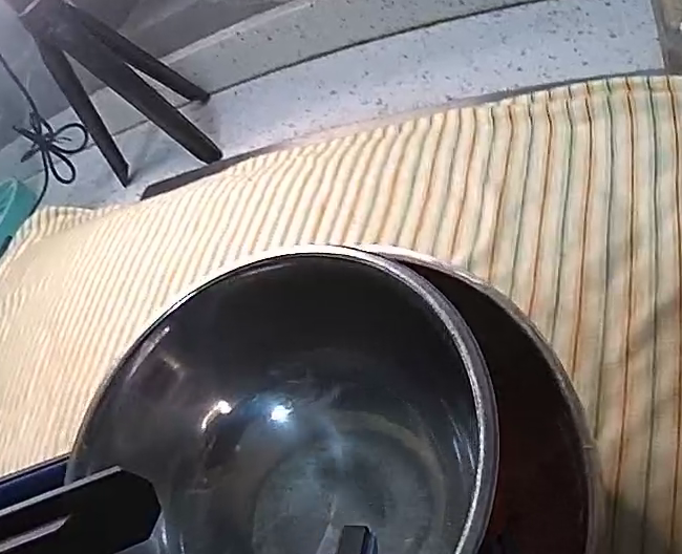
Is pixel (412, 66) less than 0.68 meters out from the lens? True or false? true
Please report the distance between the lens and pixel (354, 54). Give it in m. roughly 0.464 meters
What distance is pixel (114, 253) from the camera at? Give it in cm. roughly 41.6 centimeters
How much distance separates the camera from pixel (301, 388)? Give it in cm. roughly 17.5 centimeters
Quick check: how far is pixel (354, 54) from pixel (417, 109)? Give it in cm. roughly 10.4 centimeters
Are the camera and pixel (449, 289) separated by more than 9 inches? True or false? false
